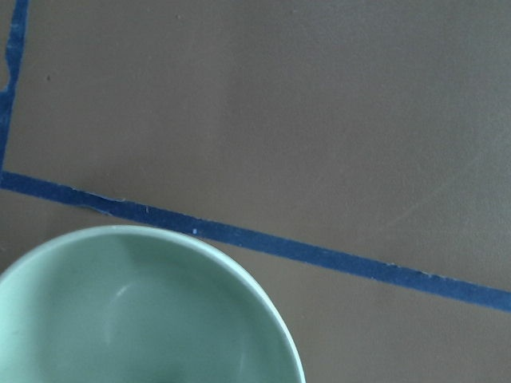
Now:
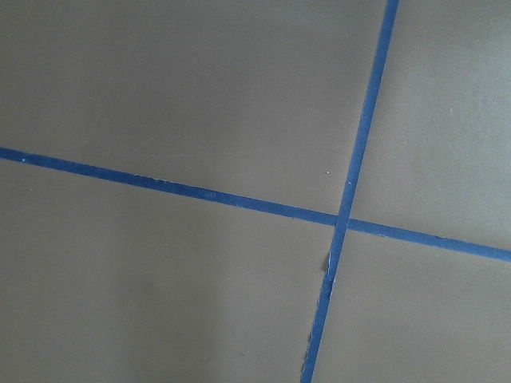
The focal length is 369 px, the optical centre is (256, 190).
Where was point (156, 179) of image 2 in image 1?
[427, 274]
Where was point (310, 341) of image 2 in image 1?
out of view
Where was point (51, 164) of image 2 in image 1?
[242, 240]
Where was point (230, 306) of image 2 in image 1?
out of view
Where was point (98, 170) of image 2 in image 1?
[324, 253]
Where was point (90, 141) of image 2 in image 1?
[313, 203]
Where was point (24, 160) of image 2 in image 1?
[195, 232]
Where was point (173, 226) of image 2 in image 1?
[451, 356]
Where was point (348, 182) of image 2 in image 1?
out of view
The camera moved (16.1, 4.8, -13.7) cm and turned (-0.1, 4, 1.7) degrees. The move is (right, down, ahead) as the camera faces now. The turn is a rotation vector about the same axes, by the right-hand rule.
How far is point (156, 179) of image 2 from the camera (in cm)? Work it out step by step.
Match in image 1: (427, 274)
Lens distortion: small
Without the rotation = (427, 274) rotated by (0.1, -4, -1.7) degrees = (399, 266)
Shift in x = 399 - 156 = 243 px
Pixels from centre = 399 - 256 = 143 px
Depth = (focal length * move right - pixels from centre * move ahead) / shift = (369 * 16.1 - 143 * (-13.7)) / 243 = (5940.9 - (-1959.1)) / 243 = 7900 / 243 = 32.5 cm
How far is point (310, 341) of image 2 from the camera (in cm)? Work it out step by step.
Match in image 1: out of view, so can't triangulate
Depth by eye ~ 33.6 cm
